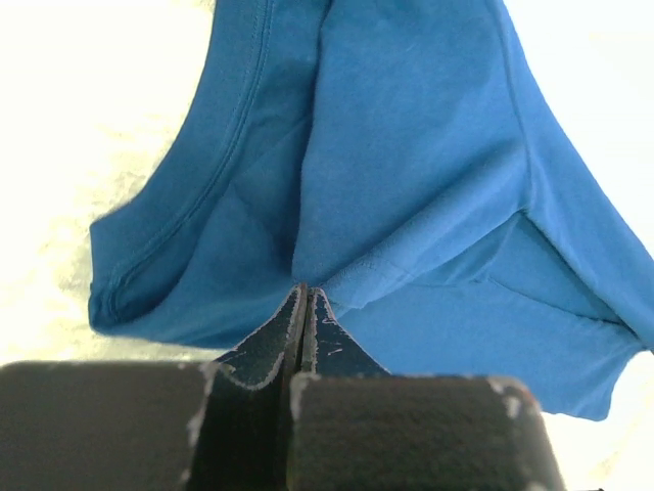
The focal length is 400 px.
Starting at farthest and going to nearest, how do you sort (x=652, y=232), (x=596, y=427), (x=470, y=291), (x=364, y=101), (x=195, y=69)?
1. (x=596, y=427)
2. (x=652, y=232)
3. (x=470, y=291)
4. (x=364, y=101)
5. (x=195, y=69)

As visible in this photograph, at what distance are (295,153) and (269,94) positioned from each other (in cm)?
3.2

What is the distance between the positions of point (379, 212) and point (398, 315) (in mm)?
90

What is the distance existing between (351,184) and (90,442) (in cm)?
19.8

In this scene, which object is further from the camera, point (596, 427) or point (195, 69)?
point (596, 427)

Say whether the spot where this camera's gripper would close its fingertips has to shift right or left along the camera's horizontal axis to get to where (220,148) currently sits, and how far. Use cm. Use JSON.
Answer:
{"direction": "left", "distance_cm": 4.5}

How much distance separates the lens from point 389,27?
0.682ft

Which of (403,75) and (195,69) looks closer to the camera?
(195,69)

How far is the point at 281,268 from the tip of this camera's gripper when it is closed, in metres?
0.068

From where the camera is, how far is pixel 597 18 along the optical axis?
293 mm

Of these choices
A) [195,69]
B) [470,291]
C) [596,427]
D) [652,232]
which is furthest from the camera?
[596,427]

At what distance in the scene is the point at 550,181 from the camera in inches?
12.07

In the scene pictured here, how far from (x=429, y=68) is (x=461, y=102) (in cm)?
3.1

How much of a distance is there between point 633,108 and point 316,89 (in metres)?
0.322

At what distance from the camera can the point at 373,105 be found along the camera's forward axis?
214mm

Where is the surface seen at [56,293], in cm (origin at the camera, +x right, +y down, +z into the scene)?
(-12.3, 2.1, 18.1)

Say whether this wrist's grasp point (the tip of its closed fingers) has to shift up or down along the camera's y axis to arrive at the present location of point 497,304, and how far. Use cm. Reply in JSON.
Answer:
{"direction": "down", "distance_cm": 3.0}

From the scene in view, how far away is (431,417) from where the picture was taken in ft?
0.101

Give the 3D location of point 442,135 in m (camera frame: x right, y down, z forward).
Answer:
(0.071, -0.068, 0.240)

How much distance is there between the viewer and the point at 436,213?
0.244m

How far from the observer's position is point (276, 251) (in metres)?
0.214

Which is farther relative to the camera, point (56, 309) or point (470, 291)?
point (470, 291)

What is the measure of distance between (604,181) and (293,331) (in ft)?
1.282

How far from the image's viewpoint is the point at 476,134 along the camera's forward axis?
254mm

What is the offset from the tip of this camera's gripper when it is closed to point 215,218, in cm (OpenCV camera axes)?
(-4.8, -3.2, 4.6)

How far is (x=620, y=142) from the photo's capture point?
1.191 feet

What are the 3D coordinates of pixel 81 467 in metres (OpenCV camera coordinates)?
(-0.018, 0.016, 0.029)
